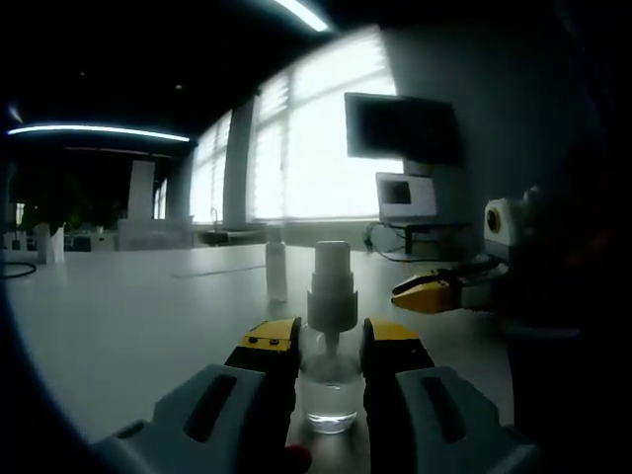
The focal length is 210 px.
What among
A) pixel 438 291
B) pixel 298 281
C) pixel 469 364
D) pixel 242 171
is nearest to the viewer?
pixel 469 364

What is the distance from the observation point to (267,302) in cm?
32.2

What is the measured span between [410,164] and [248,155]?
6.442 feet

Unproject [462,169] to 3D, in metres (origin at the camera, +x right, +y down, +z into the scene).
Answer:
(0.793, -0.338, 0.933)

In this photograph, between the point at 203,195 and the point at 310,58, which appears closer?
the point at 310,58

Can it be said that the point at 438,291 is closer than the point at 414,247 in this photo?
Yes

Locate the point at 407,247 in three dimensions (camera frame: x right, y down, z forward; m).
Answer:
(0.457, 0.088, 1.026)

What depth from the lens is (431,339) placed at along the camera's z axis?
175mm

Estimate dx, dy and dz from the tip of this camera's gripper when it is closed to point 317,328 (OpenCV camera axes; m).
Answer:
(0.002, -0.008, -0.040)

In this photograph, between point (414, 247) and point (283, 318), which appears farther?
point (414, 247)

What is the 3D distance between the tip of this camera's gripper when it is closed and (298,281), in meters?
0.352

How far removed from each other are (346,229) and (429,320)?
131.7cm

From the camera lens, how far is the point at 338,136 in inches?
60.88

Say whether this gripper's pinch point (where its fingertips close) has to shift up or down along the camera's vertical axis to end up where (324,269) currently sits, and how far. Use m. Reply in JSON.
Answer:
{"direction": "up", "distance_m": 0.034}

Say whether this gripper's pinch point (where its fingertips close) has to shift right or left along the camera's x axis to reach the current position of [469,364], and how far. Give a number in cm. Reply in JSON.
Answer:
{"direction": "right", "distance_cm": 12.9}

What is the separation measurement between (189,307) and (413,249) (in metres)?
1.039

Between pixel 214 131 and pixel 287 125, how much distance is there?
6.599 ft

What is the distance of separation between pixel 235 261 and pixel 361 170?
1.095 meters

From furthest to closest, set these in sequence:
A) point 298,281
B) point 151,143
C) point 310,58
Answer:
point 151,143, point 310,58, point 298,281

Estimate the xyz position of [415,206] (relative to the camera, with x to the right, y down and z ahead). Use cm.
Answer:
(47.0, -11.6, 95.5)

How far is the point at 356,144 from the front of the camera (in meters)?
0.919

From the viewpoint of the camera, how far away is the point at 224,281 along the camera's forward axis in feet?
1.462

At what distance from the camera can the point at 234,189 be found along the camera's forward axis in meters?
2.540

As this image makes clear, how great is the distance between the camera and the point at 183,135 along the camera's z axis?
10.052 feet

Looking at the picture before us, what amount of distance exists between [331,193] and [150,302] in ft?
4.815

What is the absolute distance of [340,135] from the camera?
1.536 m

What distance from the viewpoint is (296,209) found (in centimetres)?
185.4
